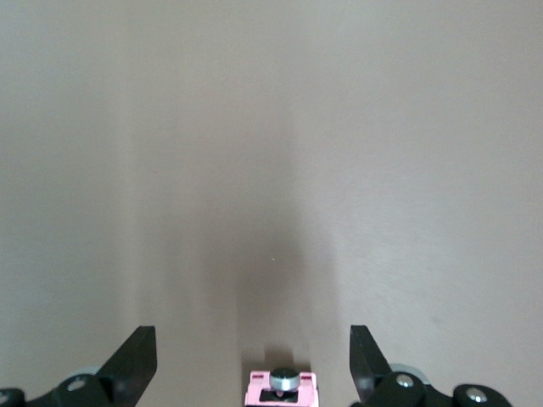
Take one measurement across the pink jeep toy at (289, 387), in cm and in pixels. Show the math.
Actual size ≈ 4.7 cm
Edge pixels: (249, 387), (316, 387)
Size in the image = 316 - 249 = 67 px
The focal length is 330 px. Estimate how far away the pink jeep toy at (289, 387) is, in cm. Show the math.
Distance from the camera = focal length · actual size / size in the image = 330 · 4.7 / 67 = 23.1 cm
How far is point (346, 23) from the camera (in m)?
0.25
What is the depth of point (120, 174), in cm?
26.7
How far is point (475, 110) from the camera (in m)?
0.24
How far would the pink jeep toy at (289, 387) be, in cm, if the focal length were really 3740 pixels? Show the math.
Distance from the camera = focal length · actual size / size in the image = 3740 · 4.7 / 67 = 262.4 cm
